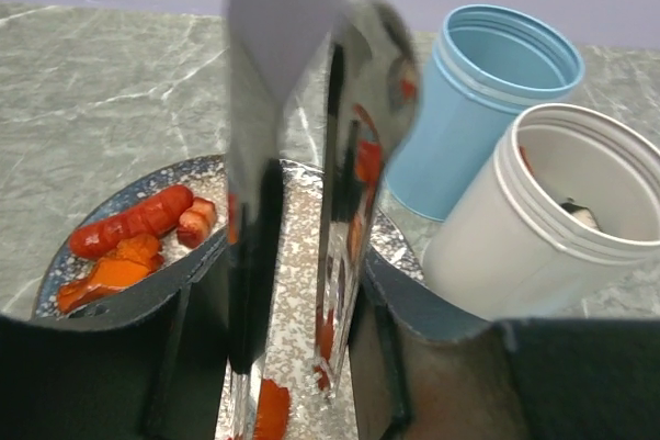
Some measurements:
[request] Depth reading at the blue cup? Round it.
[reply] 0.37 meters
[request] Give the depth of the food at pixel (154, 216) relative to the camera. Round it.
[reply] 0.31 meters
[request] State whether the white container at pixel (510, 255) appears left or right of the gripper.
[reply] right
[request] so is the speckled plate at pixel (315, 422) left of the tool tip or what
Yes or no?
[reply] no
[request] From the wrist camera view, is the food at pixel (154, 216) on the gripper's left side? Yes or no?
[reply] yes
[request] Say the depth of the white container. Round it.
[reply] 0.26 meters
[request] How far must the arm move sideways so the gripper is aligned with the blue cup? Round it.
[reply] 0.17 meters to the right
